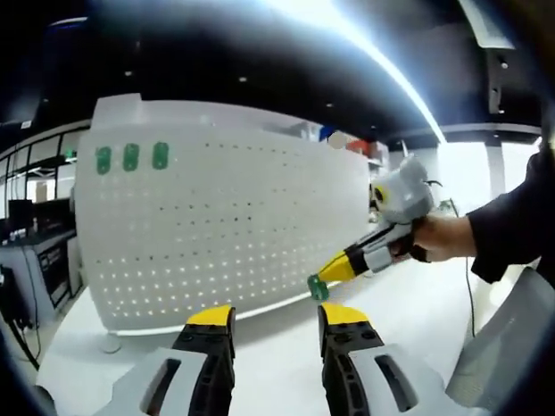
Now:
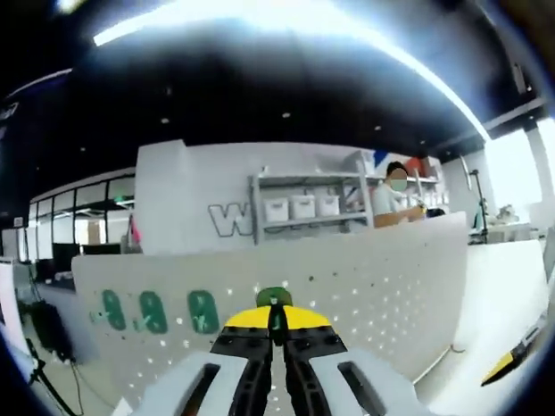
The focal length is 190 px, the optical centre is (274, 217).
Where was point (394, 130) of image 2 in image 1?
[346, 111]
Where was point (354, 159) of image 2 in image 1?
[300, 129]
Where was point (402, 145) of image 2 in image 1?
[352, 126]
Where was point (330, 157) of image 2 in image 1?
[277, 124]
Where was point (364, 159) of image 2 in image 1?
[309, 131]
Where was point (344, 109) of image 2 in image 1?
[300, 83]
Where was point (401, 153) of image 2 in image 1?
[349, 133]
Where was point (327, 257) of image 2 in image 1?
[233, 137]
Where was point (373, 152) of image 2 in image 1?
[321, 127]
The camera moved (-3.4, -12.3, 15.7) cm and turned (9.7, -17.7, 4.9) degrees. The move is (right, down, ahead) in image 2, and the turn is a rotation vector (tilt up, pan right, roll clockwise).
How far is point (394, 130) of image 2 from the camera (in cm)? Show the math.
In image 1: (346, 111)
Lens distortion: too large to triangulate
Estimated depth ≈ 261.6 cm
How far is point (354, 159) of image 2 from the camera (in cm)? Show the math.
In image 1: (300, 129)
Lens distortion: too large to triangulate
Estimated depth ≈ 268.8 cm
